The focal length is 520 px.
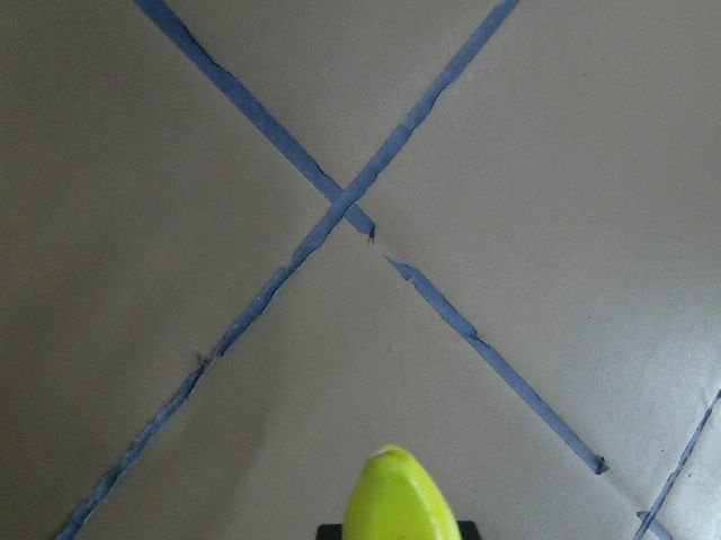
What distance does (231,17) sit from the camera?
246mm

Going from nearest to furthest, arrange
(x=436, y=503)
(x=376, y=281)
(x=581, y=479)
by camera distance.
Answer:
(x=436, y=503) < (x=376, y=281) < (x=581, y=479)

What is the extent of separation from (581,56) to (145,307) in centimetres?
31.2

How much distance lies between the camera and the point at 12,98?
0.695 feet

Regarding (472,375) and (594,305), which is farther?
(594,305)

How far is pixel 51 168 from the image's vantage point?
0.724ft

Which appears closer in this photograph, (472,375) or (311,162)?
(311,162)

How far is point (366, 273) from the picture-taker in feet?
0.966

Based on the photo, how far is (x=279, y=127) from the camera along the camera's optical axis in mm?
262

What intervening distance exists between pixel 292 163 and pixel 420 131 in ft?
0.263

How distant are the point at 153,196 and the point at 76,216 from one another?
0.033 m

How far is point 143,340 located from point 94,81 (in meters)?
0.117

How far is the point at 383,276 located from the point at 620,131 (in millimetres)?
213

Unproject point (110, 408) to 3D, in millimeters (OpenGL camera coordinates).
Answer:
(-116, -63, -243)

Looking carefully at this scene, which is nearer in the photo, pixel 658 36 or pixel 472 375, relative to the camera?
pixel 472 375

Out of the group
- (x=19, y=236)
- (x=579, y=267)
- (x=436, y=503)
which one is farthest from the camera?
(x=579, y=267)

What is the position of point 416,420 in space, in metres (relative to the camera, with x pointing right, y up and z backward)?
(0.034, -0.091, -0.323)

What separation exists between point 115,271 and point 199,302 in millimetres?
40

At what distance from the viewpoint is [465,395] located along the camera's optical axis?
33.8cm

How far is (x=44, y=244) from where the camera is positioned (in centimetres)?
22.3

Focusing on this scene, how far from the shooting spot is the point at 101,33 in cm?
22.3

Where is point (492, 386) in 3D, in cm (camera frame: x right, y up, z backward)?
(8.7, -7.5, -34.7)

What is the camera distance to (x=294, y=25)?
25.9 centimetres
